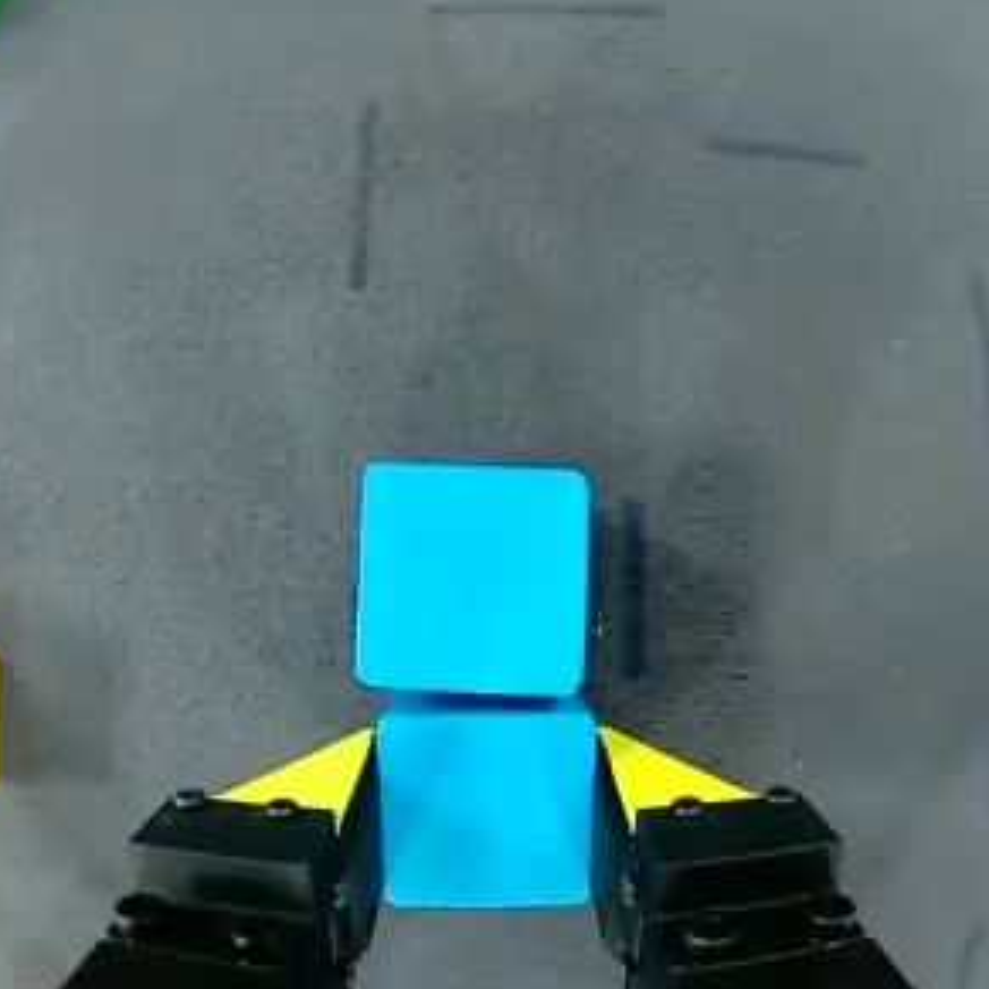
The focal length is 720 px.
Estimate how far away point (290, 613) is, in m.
0.119
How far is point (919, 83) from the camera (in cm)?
13.1
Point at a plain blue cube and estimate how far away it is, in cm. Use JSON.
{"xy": [470, 545], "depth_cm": 9.1}
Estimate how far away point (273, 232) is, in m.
0.126
